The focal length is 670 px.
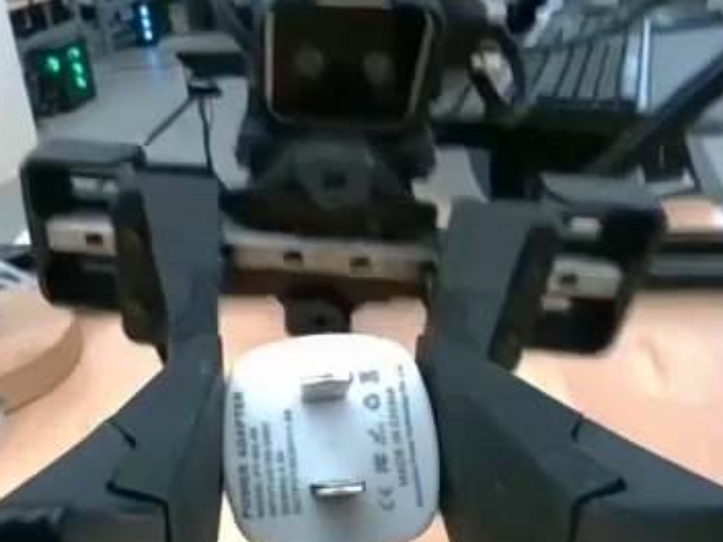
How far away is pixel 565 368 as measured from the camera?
0.489 m

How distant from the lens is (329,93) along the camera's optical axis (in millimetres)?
190

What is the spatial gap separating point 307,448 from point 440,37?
0.408ft

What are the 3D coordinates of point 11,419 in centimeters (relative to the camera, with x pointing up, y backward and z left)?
(-11.0, -45.6, 25.5)

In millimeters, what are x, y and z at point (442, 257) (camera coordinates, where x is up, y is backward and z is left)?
(4, -177, -20)

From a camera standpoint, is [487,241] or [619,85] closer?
[487,241]

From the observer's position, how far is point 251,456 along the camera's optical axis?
92 millimetres

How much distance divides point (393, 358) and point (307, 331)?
12.0 cm

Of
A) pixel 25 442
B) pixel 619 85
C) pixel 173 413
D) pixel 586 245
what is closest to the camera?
pixel 173 413

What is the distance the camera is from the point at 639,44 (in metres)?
0.914

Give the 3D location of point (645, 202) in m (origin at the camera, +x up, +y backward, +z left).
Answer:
(0.019, -0.190, -0.074)

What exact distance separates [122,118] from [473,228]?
448.0cm

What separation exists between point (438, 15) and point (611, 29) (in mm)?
915

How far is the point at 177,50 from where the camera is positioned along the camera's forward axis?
1.011 meters

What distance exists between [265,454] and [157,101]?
482.7cm

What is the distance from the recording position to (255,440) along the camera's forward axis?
0.304 ft

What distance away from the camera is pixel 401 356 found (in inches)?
4.02

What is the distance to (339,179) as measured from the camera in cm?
19.5

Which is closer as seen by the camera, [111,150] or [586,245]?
[111,150]

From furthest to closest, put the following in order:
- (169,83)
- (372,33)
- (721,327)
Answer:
(169,83) > (721,327) > (372,33)

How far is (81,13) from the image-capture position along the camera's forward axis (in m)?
4.764

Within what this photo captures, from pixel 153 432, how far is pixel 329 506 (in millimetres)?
31

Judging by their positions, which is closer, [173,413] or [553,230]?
[173,413]
